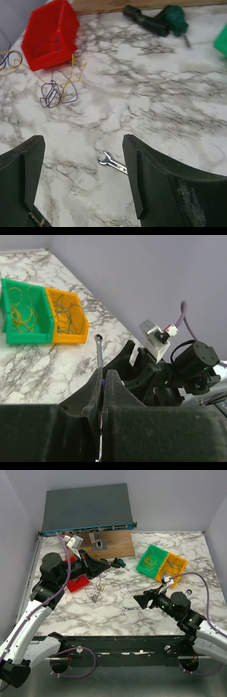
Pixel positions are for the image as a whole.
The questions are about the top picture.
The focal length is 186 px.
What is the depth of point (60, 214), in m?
0.311
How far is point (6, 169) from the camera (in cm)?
8.3
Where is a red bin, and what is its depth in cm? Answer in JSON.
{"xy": [51, 34], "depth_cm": 55.5}
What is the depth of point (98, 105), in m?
0.372
